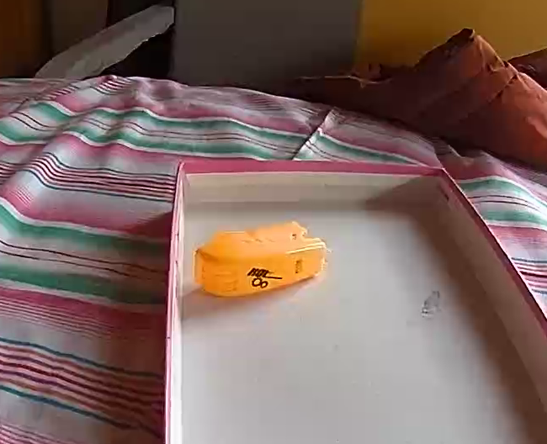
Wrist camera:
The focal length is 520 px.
- point column 516, row 192 depth value: 40 cm
- point column 389, row 319 depth (from camera): 27 cm
- point column 114, row 21 distance from lens: 113 cm
- camera-nearest of point column 485, row 358 and point column 275, row 141: point column 485, row 358
- depth to point column 391, row 333: 26 cm
- depth reading for point column 66, row 365: 24 cm
- spatial distance point column 389, row 319 to point column 516, row 192: 21 cm
